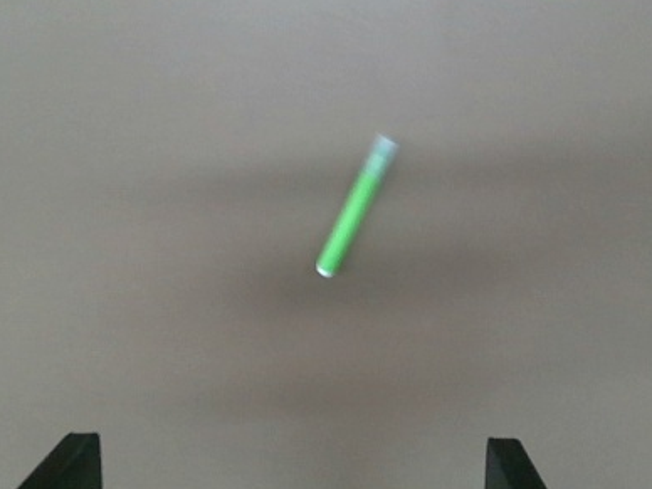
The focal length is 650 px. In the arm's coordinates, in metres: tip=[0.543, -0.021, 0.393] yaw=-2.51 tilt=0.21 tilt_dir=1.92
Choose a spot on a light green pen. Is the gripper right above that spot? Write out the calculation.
Light green pen: at (383, 150)
Going straight down, the gripper lands at: (352, 139)
Gap right in the image: about 0.027 m
Gap up in the image: about -0.009 m
Image right, in the arm's axes = (cos(yaw), sin(yaw)) = (cos(-2.51), sin(-2.51)) = (-0.807, -0.590)
Image up, in the arm's axes = (-sin(yaw), cos(yaw)) = (0.590, -0.807)
Move = gap right * image right + gap up * image up = 0.027 * (-0.807, -0.590) + (-0.009) * (0.590, -0.807) = (-0.027, -0.009) m
Target = tip + move = (0.543, -0.021) + (-0.027, -0.009) = (0.516, -0.030) m
Distance to move = sqrt((-0.027)^2 + (-0.009)^2) = 0.028 m
Lined up (within 0.02 m)? 0.028 >= 0.02, so no
